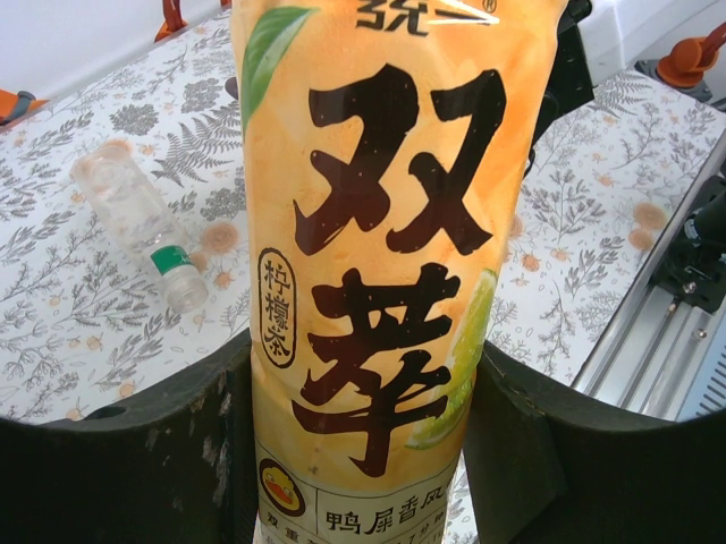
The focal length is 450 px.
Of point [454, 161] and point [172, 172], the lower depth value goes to point [454, 161].
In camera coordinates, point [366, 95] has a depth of 6.4 cm.
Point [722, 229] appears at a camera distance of 47.5 cm.
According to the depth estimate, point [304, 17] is 6.2 cm from the camera.
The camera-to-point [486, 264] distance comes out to 8.3 cm.
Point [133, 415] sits 7.1 cm from the camera.
